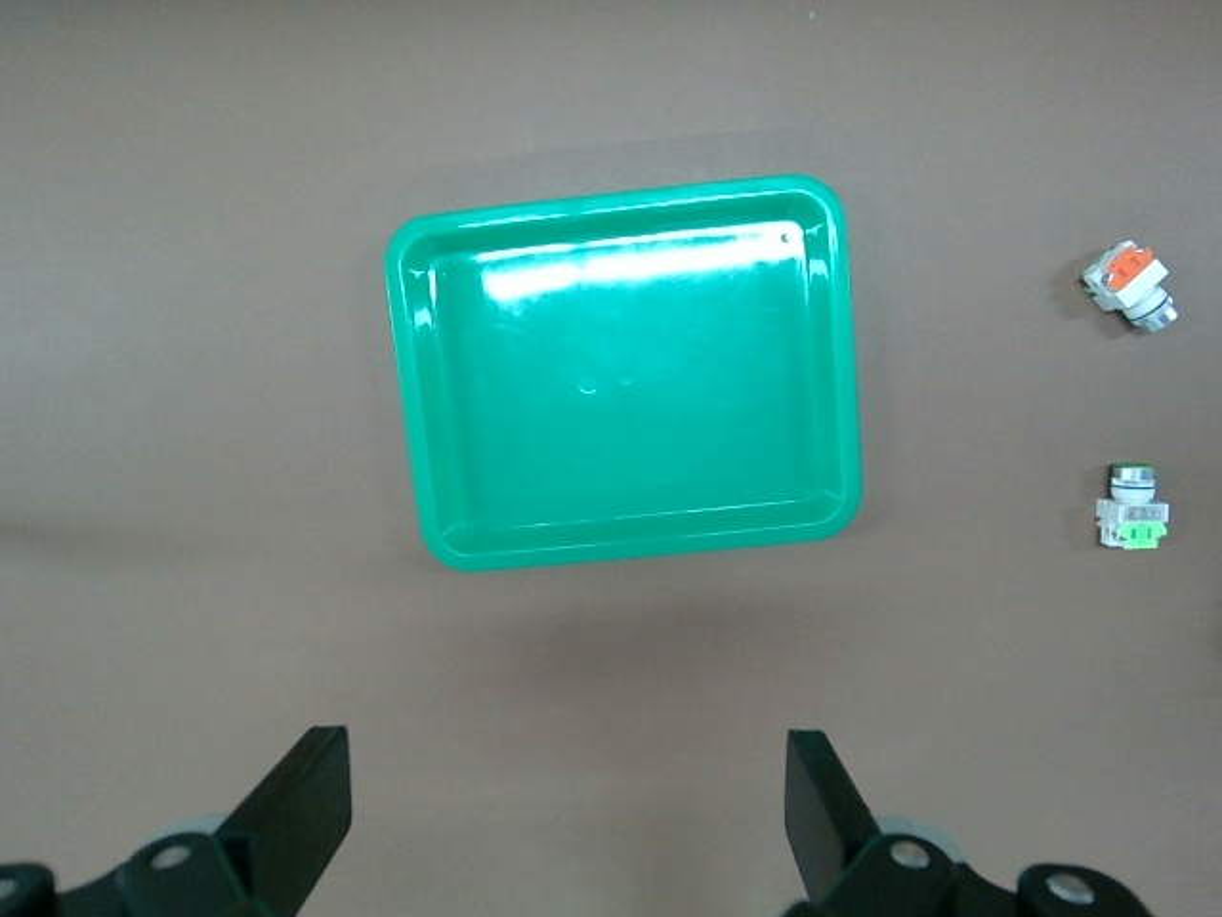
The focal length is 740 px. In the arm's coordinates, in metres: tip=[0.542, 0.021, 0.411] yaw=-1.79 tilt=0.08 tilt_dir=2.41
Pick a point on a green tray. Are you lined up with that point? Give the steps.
Green tray: pixel (631, 371)
Where the gripper would land: (626, 460)
Gap right in the image ~ 0.005 m
Gap up in the image ~ 0.069 m
Image right, in the arm's axes = (cos(yaw), sin(yaw)) = (cos(-1.79), sin(-1.79)) = (-0.217, -0.976)
Image up, in the arm's axes = (-sin(yaw), cos(yaw)) = (0.976, -0.217)
Move = gap right * image right + gap up * image up = 0.005 * (-0.217, -0.976) + 0.069 * (0.976, -0.217) = (0.066, -0.020) m
Goal = tip + move = (0.542, 0.021) + (0.066, -0.020) = (0.608, 0.001) m
Distance to move = sqrt(0.066**2 + (-0.020)**2) = 0.069 m
Lined up (within 0.02 m)? 0.069 >= 0.02, so no
